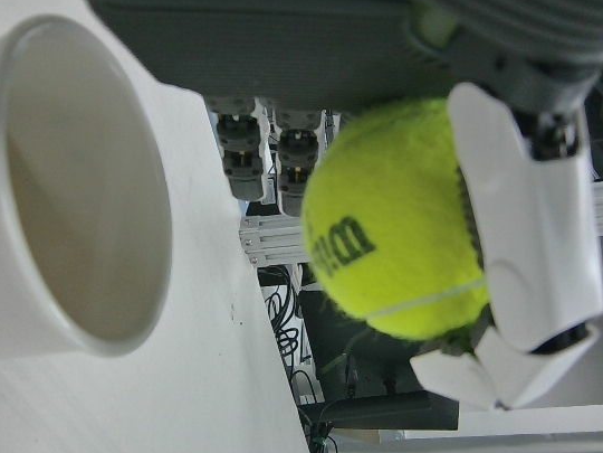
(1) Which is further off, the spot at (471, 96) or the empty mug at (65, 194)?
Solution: the empty mug at (65, 194)
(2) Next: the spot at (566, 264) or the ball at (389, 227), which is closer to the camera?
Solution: the spot at (566, 264)
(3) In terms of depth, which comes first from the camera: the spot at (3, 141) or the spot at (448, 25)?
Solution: the spot at (448, 25)
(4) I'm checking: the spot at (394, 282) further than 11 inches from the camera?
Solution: no
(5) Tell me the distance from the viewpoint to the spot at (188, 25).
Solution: ~3 inches
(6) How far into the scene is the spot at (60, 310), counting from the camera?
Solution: ~5 inches
